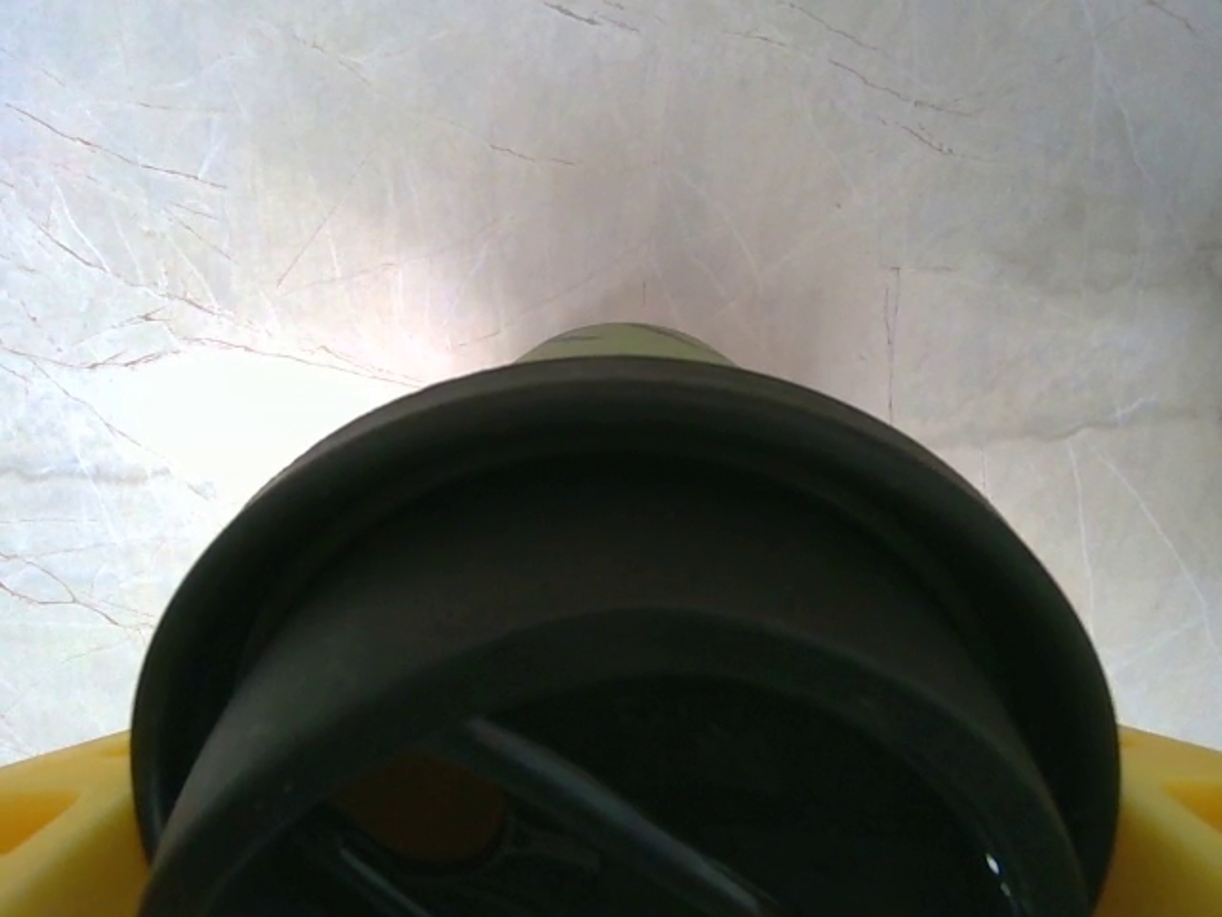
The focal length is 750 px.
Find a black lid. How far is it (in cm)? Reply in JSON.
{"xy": [611, 574], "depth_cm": 5.2}
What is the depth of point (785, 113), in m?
0.145
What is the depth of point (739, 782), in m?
0.071
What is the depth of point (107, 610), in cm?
19.0
